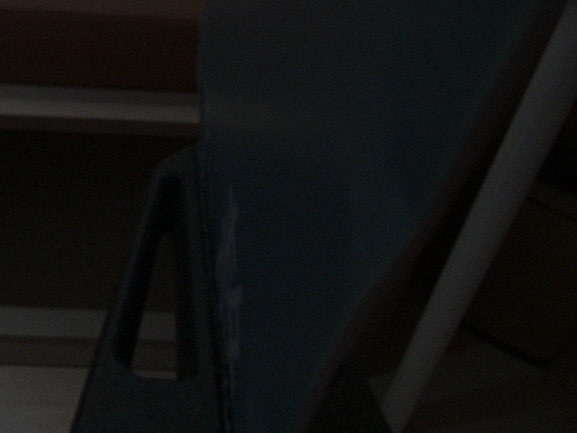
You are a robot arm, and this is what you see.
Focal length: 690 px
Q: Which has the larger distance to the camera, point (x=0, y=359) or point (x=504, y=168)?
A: point (x=0, y=359)
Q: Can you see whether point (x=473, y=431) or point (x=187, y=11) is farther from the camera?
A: point (x=473, y=431)
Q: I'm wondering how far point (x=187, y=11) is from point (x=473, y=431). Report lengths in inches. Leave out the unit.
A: 27.3
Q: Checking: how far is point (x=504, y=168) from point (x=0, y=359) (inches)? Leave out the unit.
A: 27.2
